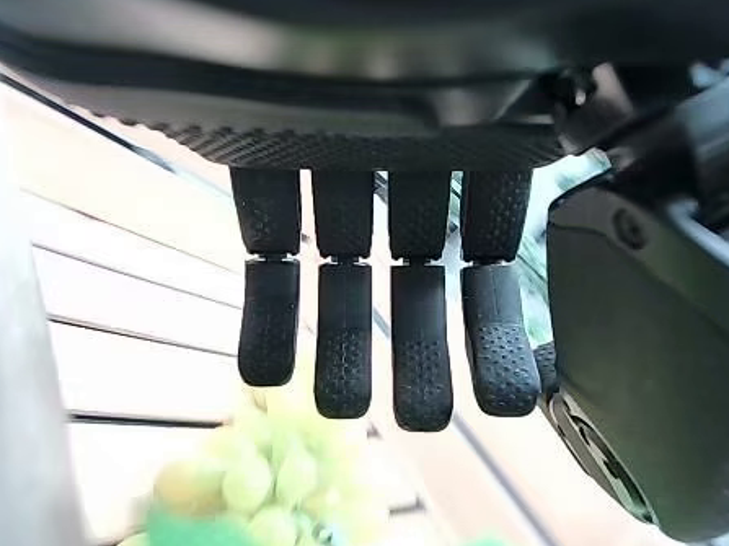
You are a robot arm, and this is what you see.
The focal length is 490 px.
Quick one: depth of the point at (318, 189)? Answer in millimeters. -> Roughly 123 mm from the viewpoint.
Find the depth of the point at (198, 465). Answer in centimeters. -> 20.5 cm, roughly.
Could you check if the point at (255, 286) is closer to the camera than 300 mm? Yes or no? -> yes
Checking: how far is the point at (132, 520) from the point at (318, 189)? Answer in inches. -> Straight line: 6.1 in.
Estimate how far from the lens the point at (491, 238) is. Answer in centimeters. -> Somewhere near 12.2 cm.
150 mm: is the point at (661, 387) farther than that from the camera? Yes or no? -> no
